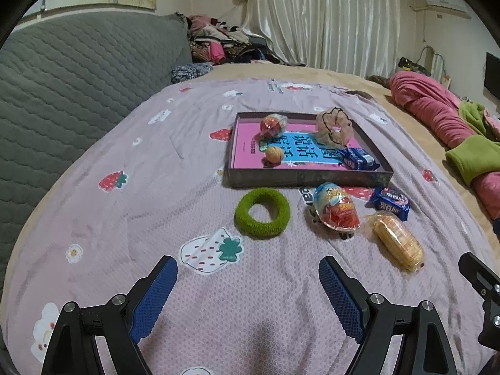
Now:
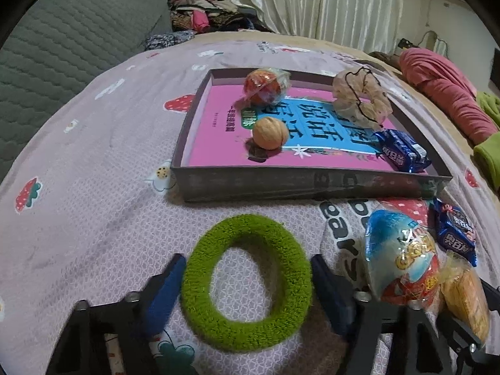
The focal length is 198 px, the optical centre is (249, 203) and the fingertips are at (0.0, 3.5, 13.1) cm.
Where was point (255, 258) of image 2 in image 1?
[266, 207]
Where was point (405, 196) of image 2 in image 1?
[356, 185]
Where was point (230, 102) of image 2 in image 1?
[251, 136]
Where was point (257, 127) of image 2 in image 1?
[267, 151]
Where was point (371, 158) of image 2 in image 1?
[334, 165]
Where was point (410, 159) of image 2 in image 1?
[358, 163]
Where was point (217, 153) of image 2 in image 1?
[247, 165]
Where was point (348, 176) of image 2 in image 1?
[316, 174]
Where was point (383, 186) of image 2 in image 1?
[339, 180]
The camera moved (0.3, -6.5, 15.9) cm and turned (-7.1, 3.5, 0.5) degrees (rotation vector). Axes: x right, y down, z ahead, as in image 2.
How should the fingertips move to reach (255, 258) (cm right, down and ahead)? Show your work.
Match in image 1: (266, 207)
Lens distortion: small
Corrected for the turn = (266, 207) rotated by (7.1, -3.5, -0.5) degrees = (254, 182)
Shift in y = 182 - 258 = -76 px
Pixels from centre = 182 - 203 = -21 px
Depth = (focal length * move down - pixels from centre * move ahead) / shift = (198 * (-6.5) - (-21) * 15.9) / (-76) = (-1287 - (-333.9)) / (-76) = -953.1 / (-76) = 12.5 cm
Right of the camera = (x - centre x) * depth / focal length = (255 - 249) * 12.5 / 198 = 0.4 cm
Down from the camera = (y - centre y) * depth / focal length = (258 - 203) * 12.5 / 198 = 3.5 cm
Offset = (right, down, depth) - fingertips = (0.4, 3.5, 12.5) - (0.0, 3.5, 13.1) = (0.4, 0.0, -0.6) cm
If I closed now, would that point be between the fingertips? yes
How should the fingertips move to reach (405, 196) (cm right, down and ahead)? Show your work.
Match in image 1: (356, 185)
Lens distortion: too large to triangulate
Depth by eye ≈ 15.7 cm
Right of the camera ≈ 16.0 cm
Down from the camera ≈ -0.8 cm
Offset = (right, down, depth) - fingertips = (16.0, -0.8, 15.7) - (0.0, 3.5, 13.1) = (16.0, -4.3, 2.6) cm
If I closed now, would that point be between the fingertips? no
